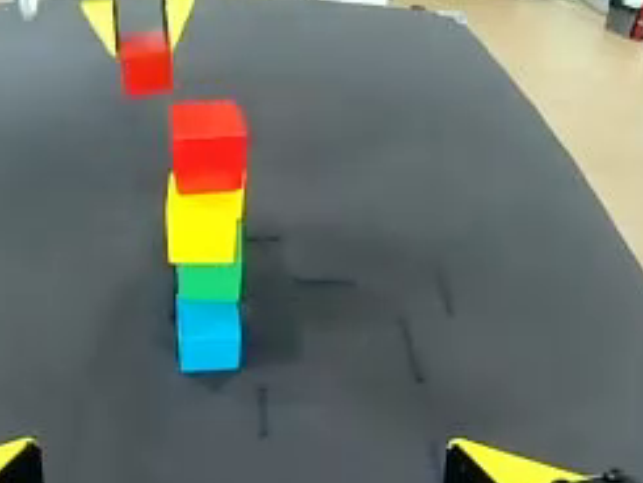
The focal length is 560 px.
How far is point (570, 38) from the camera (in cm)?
317.8
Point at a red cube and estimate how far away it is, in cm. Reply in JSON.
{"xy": [208, 129], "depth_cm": 22.7}
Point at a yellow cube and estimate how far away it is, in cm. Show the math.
Location: (203, 221)
Edges: (166, 220), (240, 220)
Size in pixels = 240 - 166 = 74 px
Physical size ≈ 3.2 cm
Depth = focal length · physical size / size in pixels = 560 · 3.2 / 74 = 24.2 cm
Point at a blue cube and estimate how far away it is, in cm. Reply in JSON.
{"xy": [208, 326], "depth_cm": 26.5}
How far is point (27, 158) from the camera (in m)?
0.407
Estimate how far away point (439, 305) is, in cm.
32.4
